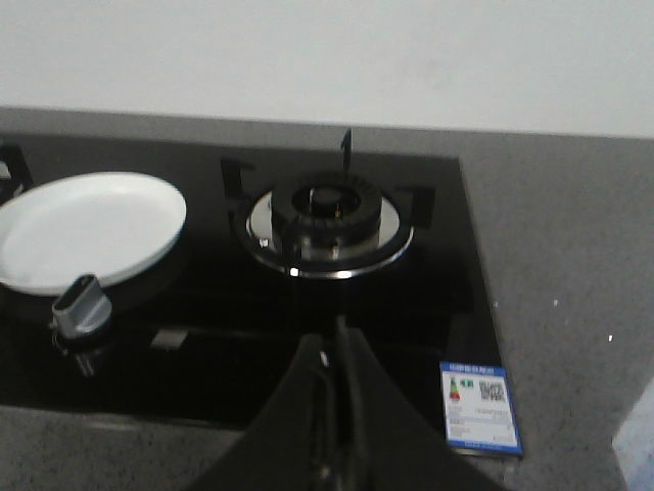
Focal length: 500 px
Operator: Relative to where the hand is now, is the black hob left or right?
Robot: left
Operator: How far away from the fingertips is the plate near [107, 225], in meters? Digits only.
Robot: 0.445
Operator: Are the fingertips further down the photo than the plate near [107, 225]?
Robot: yes
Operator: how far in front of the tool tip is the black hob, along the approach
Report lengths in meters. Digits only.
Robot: 0.230
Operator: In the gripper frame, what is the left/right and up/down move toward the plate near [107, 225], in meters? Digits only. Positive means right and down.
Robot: (-0.220, 0.098)
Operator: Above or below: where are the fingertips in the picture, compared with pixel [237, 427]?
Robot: above
